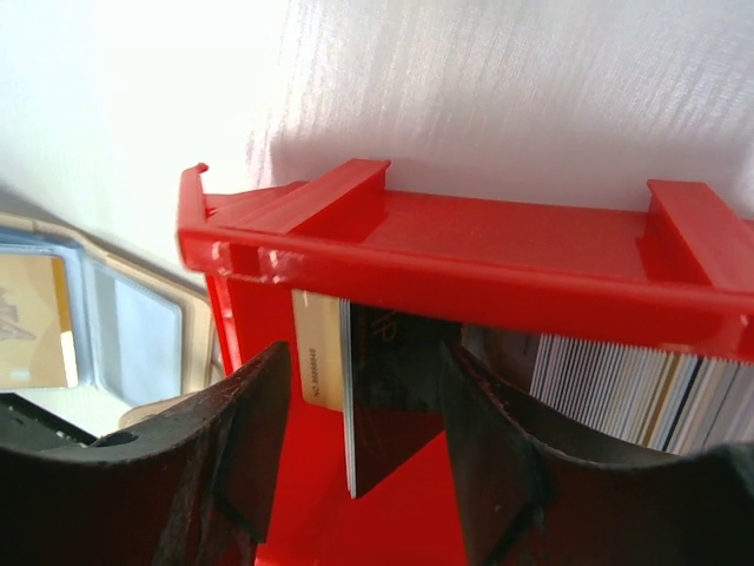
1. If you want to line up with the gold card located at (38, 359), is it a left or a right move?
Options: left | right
left
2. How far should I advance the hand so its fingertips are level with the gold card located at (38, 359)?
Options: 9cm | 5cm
5cm
